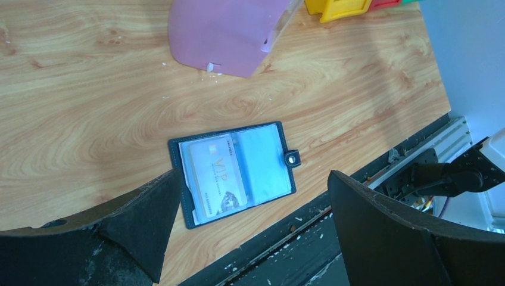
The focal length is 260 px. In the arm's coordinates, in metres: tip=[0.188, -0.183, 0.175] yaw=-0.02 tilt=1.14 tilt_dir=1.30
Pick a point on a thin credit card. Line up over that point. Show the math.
Thin credit card: pixel (220, 184)
Spot straight below the gripper: (184, 183)
Error right in the picture ≈ 0.038 m
Error up in the picture ≈ 0.000 m
Picture right, in the arm's axes = (cos(yaw), sin(yaw)) = (cos(-0.02), sin(-0.02)) = (1.000, -0.020)
Picture up, in the arm's axes = (-sin(yaw), cos(yaw)) = (0.020, 1.000)
Move = error right × picture right + error up × picture up = 0.038 × (1.000, -0.020) + 0.000 × (0.020, 1.000) = (0.038, -0.001) m
New position = tip + move = (0.188, -0.183) + (0.038, -0.001) = (0.226, -0.184) m
Length of the move = √(0.038² + (-0.001)²) = 0.038 m
Already lined up (within 0.02 m)? 0.038 ≥ 0.02, so no
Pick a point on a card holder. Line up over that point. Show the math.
Card holder: pixel (236, 162)
Spot straight below the gripper: (184, 183)
Error right in the picture ≈ 0.058 m
Error up in the picture ≈ 0.027 m
Picture right, in the arm's axes = (cos(yaw), sin(yaw)) = (cos(-0.02), sin(-0.02)) = (1.000, -0.020)
Picture up, in the arm's axes = (-sin(yaw), cos(yaw)) = (0.020, 1.000)
Move = error right × picture right + error up × picture up = 0.058 × (1.000, -0.020) + 0.027 × (0.020, 1.000) = (0.059, 0.026) m
New position = tip + move = (0.188, -0.183) + (0.059, 0.026) = (0.247, -0.157) m
Length of the move = √(0.059² + 0.026²) = 0.064 m
Already lined up (within 0.02 m)? 0.064 ≥ 0.02, so no
